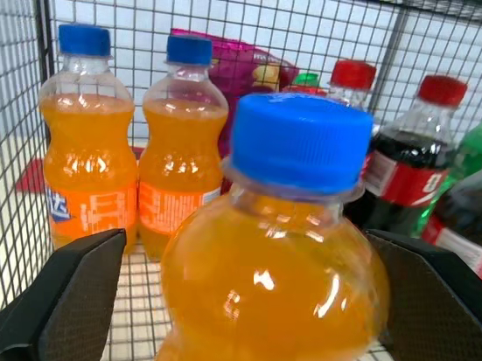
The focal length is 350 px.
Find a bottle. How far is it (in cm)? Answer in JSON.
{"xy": [86, 105], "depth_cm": 21.9}
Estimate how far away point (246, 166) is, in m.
0.075
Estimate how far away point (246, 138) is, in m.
0.072
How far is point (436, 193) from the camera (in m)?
0.271
